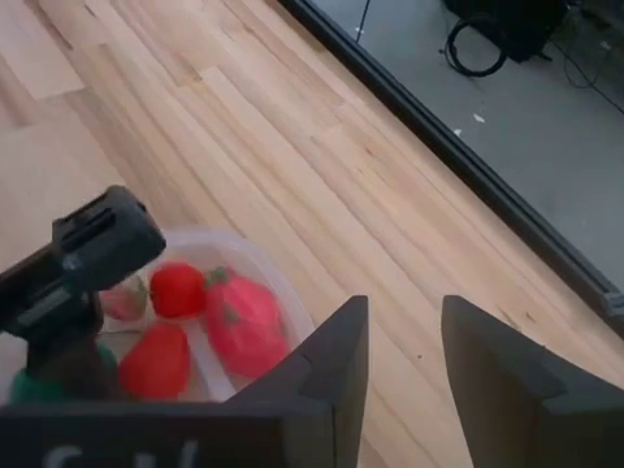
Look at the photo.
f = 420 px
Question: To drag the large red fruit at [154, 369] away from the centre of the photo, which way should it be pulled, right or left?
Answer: left

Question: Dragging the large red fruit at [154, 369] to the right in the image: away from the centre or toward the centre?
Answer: toward the centre

